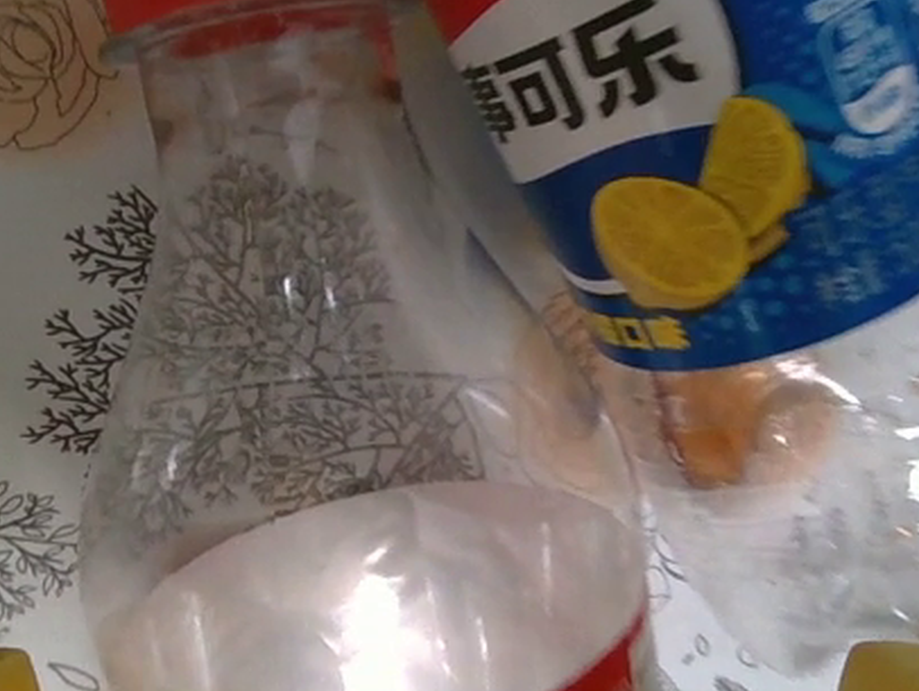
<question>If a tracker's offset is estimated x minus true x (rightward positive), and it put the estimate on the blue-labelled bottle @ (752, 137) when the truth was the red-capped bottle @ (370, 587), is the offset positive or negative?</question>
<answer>positive</answer>
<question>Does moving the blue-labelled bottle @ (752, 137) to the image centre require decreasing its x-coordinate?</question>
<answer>yes</answer>
